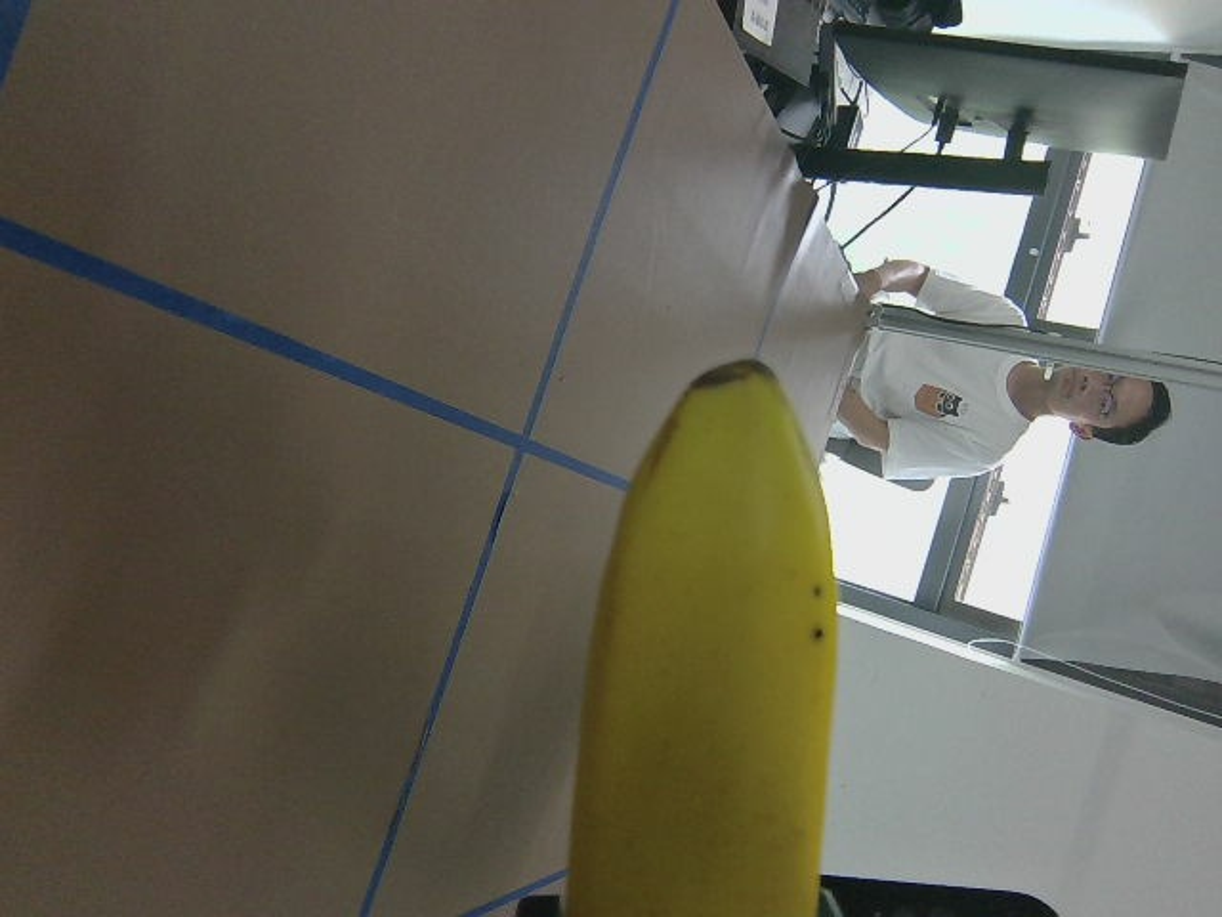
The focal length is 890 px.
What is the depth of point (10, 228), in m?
0.329
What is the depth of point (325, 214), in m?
0.450
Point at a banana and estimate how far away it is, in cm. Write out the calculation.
Pixel: (711, 677)
Opposite edges: (595, 634), (835, 652)
Size in pixels = √((835 - 595)² + (652 - 634)²) = 241 px
Real size ≈ 3.7 cm
Depth = focal length × real size / size in pixels = 890 × 3.7 / 241 = 13.7 cm
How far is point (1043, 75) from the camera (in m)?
0.862
